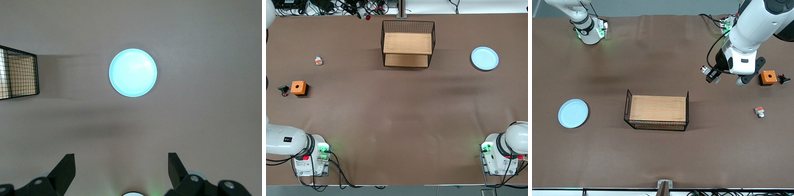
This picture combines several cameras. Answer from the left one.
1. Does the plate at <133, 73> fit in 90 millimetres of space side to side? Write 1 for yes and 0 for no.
0
